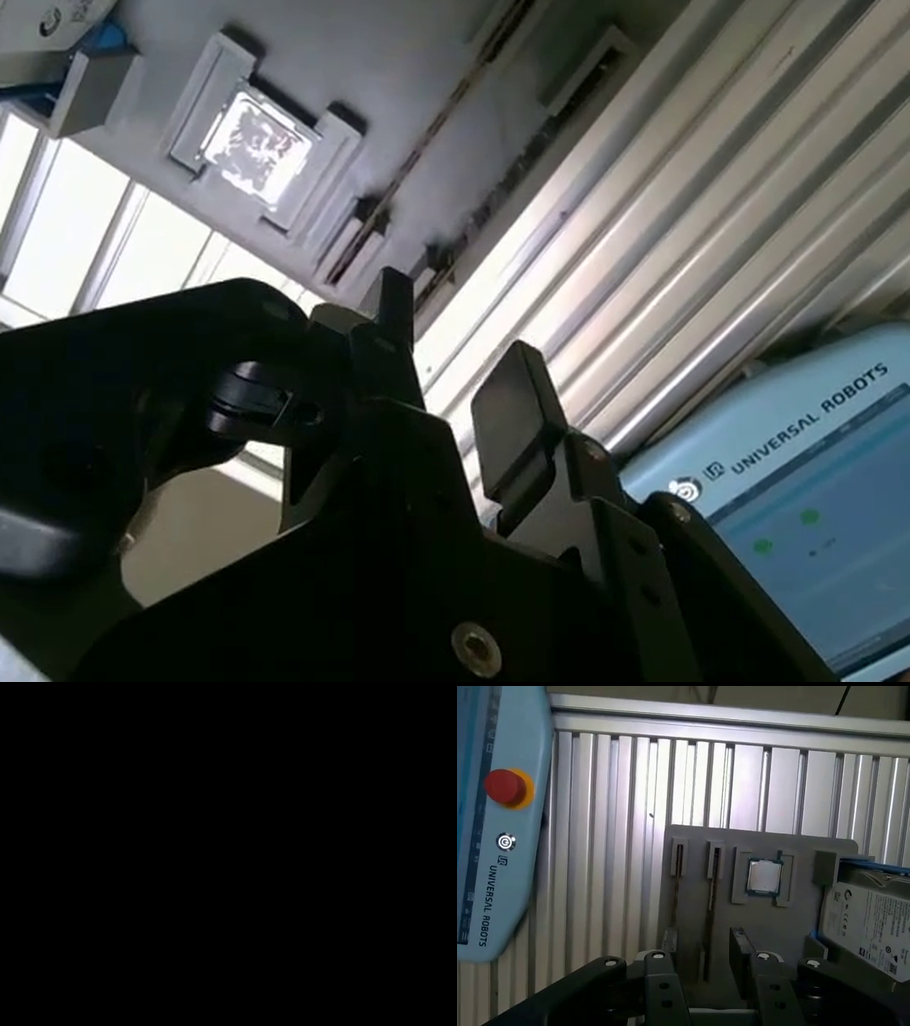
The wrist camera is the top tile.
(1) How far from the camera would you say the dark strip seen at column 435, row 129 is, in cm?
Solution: 26.0
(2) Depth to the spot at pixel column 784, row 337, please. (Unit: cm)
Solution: 31.5
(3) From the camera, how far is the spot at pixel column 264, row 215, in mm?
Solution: 268
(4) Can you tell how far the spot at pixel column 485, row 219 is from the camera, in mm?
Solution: 277
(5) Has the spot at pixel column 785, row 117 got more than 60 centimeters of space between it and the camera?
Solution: no
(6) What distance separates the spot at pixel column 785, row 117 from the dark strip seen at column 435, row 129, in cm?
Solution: 14.3
